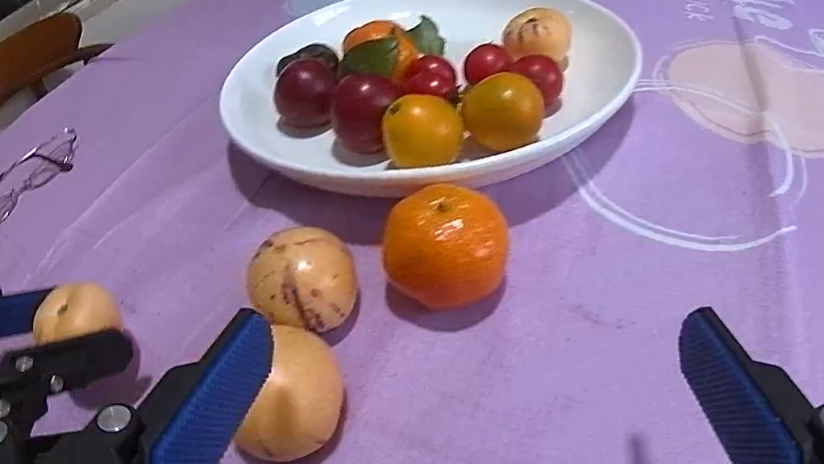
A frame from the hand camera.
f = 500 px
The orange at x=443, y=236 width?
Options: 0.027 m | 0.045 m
0.045 m
